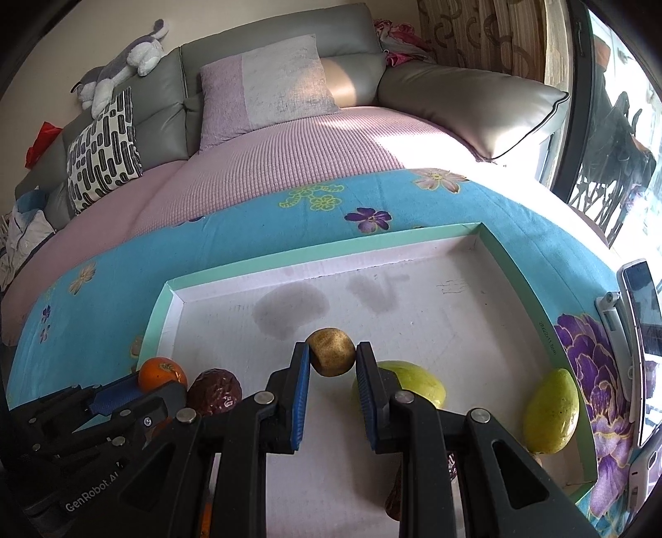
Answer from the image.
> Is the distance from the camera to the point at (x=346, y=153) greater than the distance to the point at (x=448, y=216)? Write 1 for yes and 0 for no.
1
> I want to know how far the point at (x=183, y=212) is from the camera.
36.2 centimeters
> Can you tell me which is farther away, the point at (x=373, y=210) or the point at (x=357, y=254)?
The point at (x=373, y=210)
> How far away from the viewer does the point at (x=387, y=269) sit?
20.6 centimeters
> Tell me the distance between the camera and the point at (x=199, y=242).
27.8 centimeters
